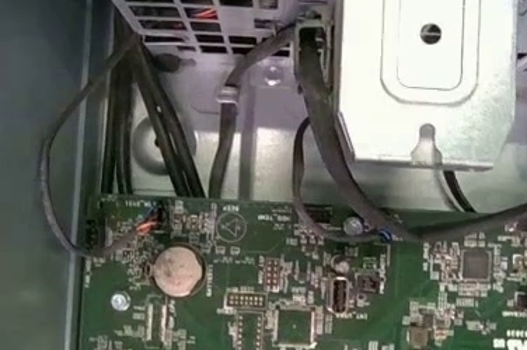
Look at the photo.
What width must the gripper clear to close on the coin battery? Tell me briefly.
Something like 2 cm.
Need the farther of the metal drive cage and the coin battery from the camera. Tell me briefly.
The coin battery, by depth.
